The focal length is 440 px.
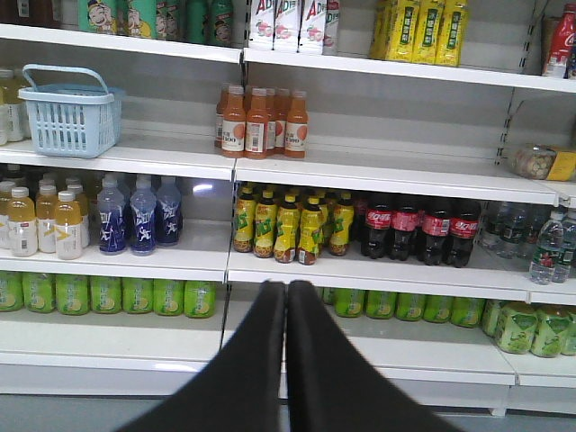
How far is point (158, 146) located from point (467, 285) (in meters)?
0.99

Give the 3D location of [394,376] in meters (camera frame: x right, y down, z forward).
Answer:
(0.312, 0.512, 1.311)

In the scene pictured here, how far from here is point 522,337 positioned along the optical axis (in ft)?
4.58

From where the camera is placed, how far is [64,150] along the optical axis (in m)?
1.08

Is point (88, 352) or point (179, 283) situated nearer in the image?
point (88, 352)

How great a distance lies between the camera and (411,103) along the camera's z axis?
147.1 cm

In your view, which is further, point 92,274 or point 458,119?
point 458,119

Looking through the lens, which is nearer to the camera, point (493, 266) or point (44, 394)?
point (44, 394)

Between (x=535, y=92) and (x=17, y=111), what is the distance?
153.0 cm

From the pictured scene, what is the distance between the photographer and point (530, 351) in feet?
4.71

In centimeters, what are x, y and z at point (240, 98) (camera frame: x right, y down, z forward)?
(-12.8, -28.3, 122.7)

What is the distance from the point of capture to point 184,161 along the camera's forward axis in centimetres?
118.1

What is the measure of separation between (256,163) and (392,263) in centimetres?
53.3

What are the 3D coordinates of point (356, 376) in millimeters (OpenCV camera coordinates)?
(11, 29, 74)

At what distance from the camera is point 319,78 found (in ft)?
4.72

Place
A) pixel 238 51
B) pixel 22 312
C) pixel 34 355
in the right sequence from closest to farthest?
pixel 238 51, pixel 34 355, pixel 22 312

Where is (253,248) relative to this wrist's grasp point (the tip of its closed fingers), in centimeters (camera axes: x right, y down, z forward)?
(-10.6, 11.7, 125.9)

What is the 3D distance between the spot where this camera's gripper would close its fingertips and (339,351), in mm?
39

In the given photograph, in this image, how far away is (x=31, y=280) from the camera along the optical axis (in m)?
1.35

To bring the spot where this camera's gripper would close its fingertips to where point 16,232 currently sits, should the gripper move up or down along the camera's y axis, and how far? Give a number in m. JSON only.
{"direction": "down", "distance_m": 0.051}

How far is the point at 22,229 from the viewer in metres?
1.18

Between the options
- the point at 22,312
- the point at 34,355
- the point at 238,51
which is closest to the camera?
the point at 238,51

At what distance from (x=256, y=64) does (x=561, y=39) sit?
2.746ft

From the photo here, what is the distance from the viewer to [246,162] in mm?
1232

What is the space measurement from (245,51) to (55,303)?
99.7 cm

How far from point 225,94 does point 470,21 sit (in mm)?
780

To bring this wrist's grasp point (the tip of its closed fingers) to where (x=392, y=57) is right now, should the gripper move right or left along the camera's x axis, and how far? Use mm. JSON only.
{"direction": "right", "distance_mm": 276}
